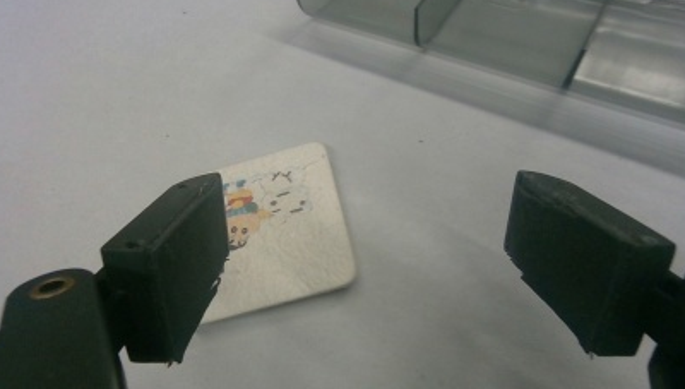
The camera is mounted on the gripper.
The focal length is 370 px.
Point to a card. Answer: x=295, y=233
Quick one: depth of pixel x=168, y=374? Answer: approx. 11.4 cm
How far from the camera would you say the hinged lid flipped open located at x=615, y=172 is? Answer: I can't spot any hinged lid flipped open.
